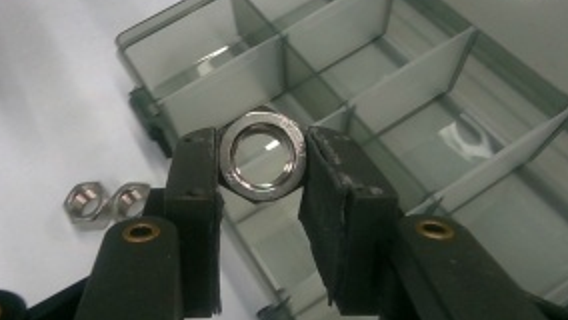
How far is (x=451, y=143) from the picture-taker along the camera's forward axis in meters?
0.212

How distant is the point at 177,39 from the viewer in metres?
0.222

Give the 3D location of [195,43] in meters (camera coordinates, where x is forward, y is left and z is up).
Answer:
(0.232, 0.048, 0.063)

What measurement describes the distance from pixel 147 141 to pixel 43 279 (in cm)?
8.4

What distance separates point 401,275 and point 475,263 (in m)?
0.011

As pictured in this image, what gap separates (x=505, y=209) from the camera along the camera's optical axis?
7.69 inches

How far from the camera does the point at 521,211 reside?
19.4 centimetres

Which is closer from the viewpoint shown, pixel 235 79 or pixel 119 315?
pixel 119 315

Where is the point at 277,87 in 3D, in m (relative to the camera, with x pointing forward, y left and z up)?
(0.223, 0.004, 0.037)

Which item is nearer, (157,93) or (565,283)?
(565,283)

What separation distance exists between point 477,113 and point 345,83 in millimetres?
64

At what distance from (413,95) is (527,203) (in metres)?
0.066

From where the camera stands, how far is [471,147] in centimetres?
21.0

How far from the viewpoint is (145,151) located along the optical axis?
22.0 centimetres

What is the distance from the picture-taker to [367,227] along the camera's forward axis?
7.7 cm

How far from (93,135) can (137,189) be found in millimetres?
54

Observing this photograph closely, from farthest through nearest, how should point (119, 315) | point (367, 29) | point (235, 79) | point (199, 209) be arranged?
point (367, 29), point (235, 79), point (199, 209), point (119, 315)

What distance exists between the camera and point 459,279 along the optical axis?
0.064m

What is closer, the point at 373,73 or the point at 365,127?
the point at 365,127

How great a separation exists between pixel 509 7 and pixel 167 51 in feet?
0.604

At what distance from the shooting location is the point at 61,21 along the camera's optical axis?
27.1cm

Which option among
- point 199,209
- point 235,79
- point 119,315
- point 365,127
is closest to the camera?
point 119,315

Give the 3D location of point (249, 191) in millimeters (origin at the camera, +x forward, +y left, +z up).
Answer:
(92, 8, -7)
